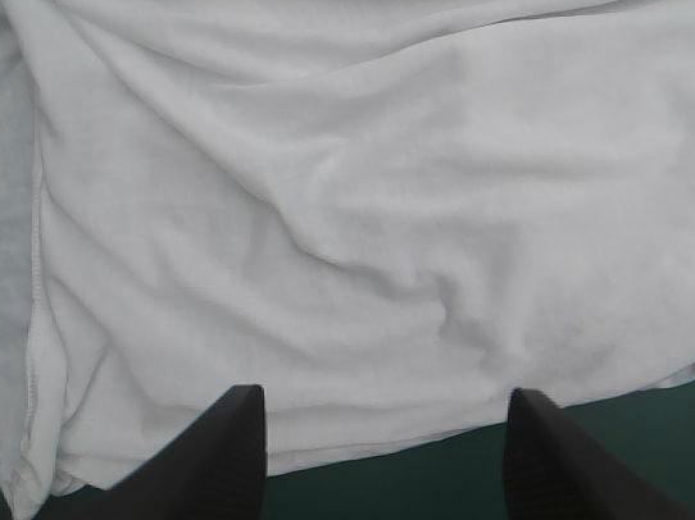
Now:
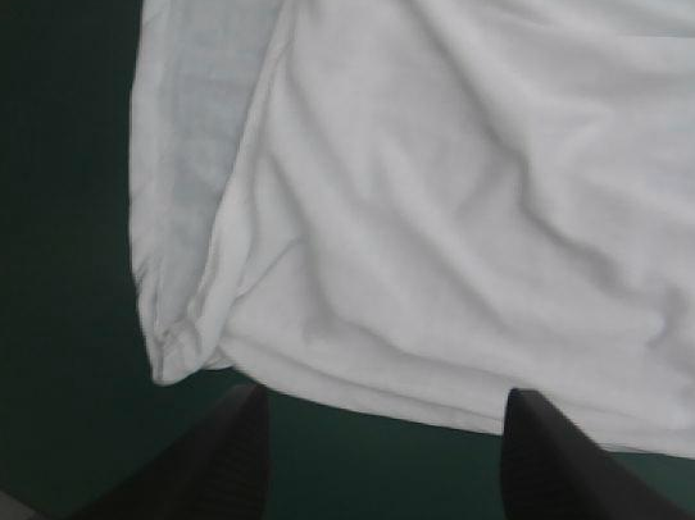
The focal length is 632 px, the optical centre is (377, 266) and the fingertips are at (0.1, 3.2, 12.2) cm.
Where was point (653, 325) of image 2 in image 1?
[437, 315]
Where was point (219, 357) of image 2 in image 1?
[69, 481]
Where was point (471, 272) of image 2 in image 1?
[271, 321]
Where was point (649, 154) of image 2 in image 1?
[384, 167]
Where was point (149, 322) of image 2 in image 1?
out of view
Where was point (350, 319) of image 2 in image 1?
[170, 404]
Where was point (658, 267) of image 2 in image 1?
[422, 262]
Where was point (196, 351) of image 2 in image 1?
[37, 483]
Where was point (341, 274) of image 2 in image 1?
[153, 364]
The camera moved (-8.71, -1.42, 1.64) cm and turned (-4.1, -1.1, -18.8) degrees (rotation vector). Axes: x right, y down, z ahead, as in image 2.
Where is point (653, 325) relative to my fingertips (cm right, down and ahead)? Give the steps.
In image 1: (437, 315)
Lens distortion: small
Without the rotation = (437, 315) rotated by (4.1, 1.1, 18.8) degrees = (437, 289)
Disparity in x = 437 - 653 = -216 px
Pixels from centre = 437 - 377 = 60 px
Depth = (focal length · move right - pixels from centre · move ahead) / disparity = (632 · (-8.71) - 60 · 1.64) / (-216) = (-5504.72 - 98.4) / (-216) = -5603.12 / (-216) = 25.9 cm
Right of the camera = (x - centre x) · depth / focal length = (653 - 377) · 25.9 / 632 = 11.3 cm
Down from the camera = (y - centre y) · depth / focal length = (325 - 266) · 25.9 / 632 = 2.4 cm
From the fingertips = (right, down, depth) - fingertips = (11.3, 2.4, 25.9) - (0.1, 3.2, 12.2) = (11.2, -0.8, 13.7) cm
Between the fingers? no
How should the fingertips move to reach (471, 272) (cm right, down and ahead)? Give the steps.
In image 1: (271, 321)
Lens distortion: small
Without the rotation = (271, 321) rotated by (4.1, 1.1, 18.8) degrees = (279, 241)
Disparity in x = 279 - 471 = -192 px
Pixels from centre = 279 - 377 = -98 px
Depth = (focal length · move right - pixels from centre · move ahead) / disparity = (632 · (-8.71) - (-98) · 1.64) / (-192) = (-5504.72 - (-160.72)) / (-192) = -5344 / (-192) = 27.8 cm
Right of the camera = (x - centre x) · depth / focal length = (471 - 377) · 27.8 / 632 = 4.1 cm
Down from the camera = (y - centre y) · depth / focal length = (272 - 266) · 27.8 / 632 = 0.3 cm
From the fingertips = (right, down, depth) - fingertips = (4.1, 0.3, 27.8) - (0.1, 3.2, 12.2) = (4.0, -2.9, 15.6) cm
Between the fingers? no
